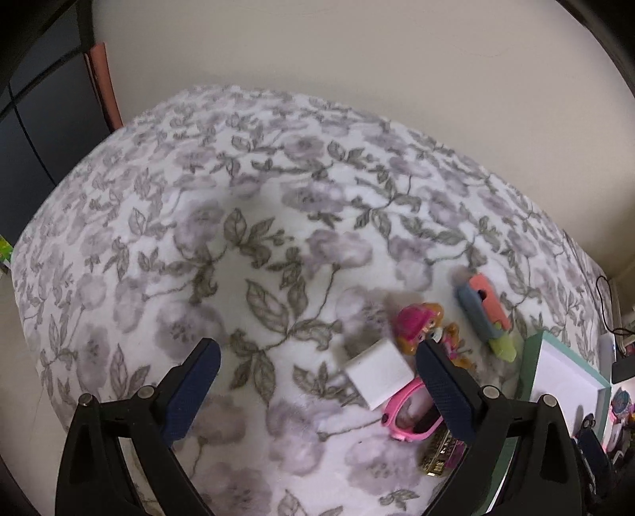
sensor-to-white block near (377, 372) distance: 16.5 centimetres
the spot at (126, 291) z-depth: 20.3 centimetres
nearer item, the spot at (406, 409) vs the spot at (473, 220): the spot at (406, 409)
d_depth(the spot at (459, 125), the spot at (361, 441)): 18.2 centimetres
the spot at (325, 395) depth (from camera): 17.8 centimetres
the spot at (473, 220) ↔ the white block near (377, 372) distance: 25.2 centimetres
line length the spot at (459, 125) to the spot at (406, 409): 47.2 centimetres
